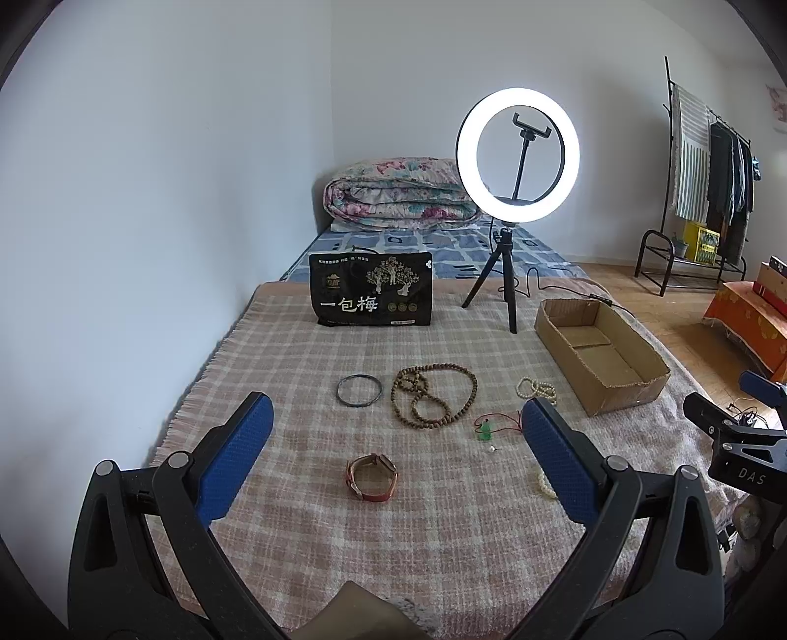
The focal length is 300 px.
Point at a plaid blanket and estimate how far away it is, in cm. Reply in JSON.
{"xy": [468, 538], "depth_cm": 23.7}
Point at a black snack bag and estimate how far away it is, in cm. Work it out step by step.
Location: (353, 287)
Edges: (310, 289), (431, 288)
Size in pixels = √((431 - 310)² + (289 - 288)²) = 121 px
Actual size ≈ 23.3 cm
Distance = focal length × actual size / size in pixels = 300 × 23.3 / 121 = 57.8 cm
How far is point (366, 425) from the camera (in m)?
0.38
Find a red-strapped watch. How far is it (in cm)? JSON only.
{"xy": [373, 459], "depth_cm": 32.3}
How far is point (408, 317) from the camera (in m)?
0.59
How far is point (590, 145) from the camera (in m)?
1.49
